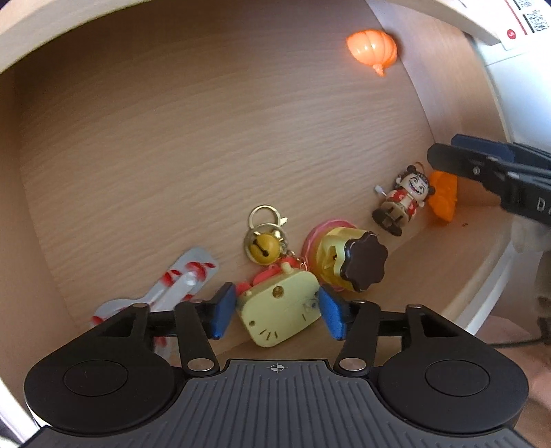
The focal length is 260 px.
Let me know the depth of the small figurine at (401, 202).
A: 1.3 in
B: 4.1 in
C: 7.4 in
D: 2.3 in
C

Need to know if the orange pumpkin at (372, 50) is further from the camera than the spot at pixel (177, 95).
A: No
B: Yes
B

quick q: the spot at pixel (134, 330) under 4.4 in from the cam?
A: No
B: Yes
B

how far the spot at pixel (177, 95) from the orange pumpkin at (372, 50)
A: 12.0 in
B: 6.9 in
B

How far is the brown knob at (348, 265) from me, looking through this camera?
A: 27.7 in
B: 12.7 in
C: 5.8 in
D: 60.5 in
C

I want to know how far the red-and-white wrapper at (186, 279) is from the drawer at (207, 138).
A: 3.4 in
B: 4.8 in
A

